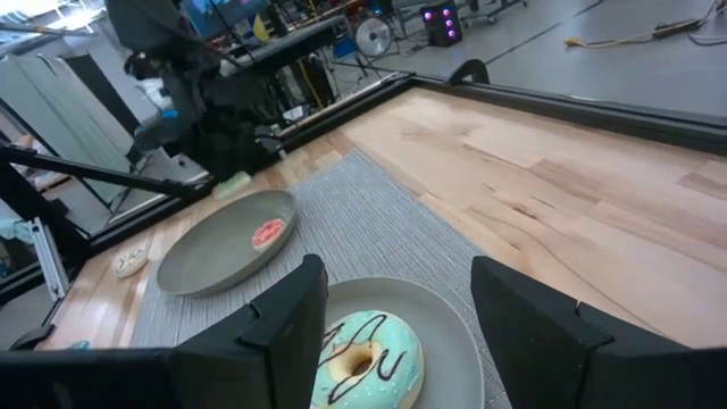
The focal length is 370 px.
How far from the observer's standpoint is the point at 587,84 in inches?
91.22

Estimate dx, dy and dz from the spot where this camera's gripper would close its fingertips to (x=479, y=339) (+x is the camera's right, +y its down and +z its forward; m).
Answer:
(0.068, 0.072, 0.142)

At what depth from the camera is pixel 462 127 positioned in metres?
0.528

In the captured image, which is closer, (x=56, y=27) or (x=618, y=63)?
(x=618, y=63)

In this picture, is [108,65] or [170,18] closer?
[170,18]

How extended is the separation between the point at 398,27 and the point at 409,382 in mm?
5360

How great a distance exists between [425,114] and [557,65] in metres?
2.615

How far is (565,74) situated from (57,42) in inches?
201.06

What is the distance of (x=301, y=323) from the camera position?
0.251ft

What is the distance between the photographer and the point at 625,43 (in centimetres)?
257.2

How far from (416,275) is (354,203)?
16.7cm

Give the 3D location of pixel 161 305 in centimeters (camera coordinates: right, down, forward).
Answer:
(-24.6, 11.9, 44.3)

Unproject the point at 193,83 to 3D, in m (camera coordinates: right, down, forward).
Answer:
(-0.202, -0.145, 0.432)

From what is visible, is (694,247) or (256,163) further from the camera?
(256,163)

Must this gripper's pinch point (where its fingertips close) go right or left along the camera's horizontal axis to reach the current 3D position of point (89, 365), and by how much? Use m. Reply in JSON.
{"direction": "left", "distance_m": 0.037}

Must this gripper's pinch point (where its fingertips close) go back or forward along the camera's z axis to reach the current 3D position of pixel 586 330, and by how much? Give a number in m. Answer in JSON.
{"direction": "back", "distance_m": 0.046}

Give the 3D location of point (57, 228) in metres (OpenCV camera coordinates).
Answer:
(-0.539, 0.039, 0.639)

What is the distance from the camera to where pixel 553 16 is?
11.881 feet

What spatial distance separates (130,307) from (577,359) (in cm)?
54.2

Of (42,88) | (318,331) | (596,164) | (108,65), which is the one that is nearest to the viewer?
(318,331)

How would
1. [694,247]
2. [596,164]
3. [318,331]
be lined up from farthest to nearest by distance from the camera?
[596,164] > [694,247] > [318,331]

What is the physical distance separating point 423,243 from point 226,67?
1.073 ft

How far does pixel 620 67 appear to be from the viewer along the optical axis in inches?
91.62

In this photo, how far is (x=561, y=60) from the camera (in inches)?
108.05

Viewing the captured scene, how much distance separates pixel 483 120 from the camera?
20.54 inches

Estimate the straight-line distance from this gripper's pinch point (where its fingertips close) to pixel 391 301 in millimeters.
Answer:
201

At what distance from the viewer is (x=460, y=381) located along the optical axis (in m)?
0.227
